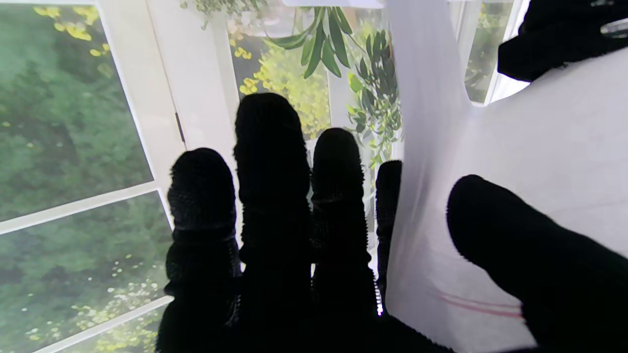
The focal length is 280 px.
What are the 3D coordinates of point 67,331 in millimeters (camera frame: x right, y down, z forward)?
(-318, 200, 358)

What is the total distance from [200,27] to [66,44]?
0.462ft

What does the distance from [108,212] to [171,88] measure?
0.173m

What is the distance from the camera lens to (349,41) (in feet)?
1.734

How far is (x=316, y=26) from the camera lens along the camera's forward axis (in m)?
0.465

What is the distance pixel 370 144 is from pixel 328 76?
21.2cm

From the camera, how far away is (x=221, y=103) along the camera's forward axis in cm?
39.5

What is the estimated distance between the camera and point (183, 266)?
0.090 m

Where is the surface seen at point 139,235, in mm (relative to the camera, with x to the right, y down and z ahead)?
(-235, 79, 375)

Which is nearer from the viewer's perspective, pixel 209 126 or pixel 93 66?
pixel 93 66

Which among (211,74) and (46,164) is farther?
(211,74)

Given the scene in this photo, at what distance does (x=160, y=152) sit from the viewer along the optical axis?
365 millimetres

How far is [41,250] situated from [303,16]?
0.468 m

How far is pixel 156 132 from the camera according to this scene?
356 mm

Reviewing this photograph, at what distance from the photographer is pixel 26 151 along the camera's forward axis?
28.4 centimetres

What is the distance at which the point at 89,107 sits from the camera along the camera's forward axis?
304 millimetres

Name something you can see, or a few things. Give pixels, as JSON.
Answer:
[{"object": "paper", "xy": [520, 162]}]
